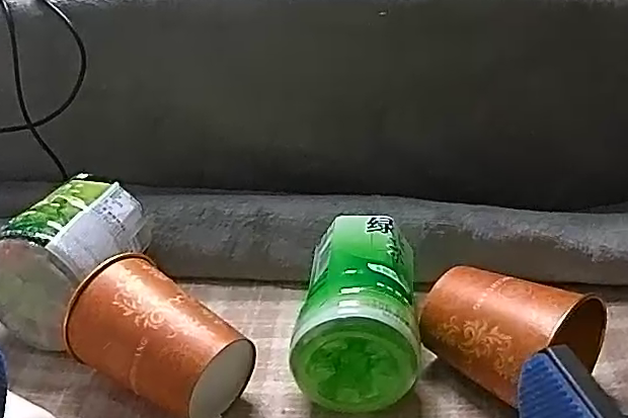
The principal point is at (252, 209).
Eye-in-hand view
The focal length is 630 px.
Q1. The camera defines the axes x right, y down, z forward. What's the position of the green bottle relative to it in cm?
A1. (4.5, 8.5, 28.5)

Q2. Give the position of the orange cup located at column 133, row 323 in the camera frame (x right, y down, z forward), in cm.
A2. (-6.2, 7.5, 29.7)

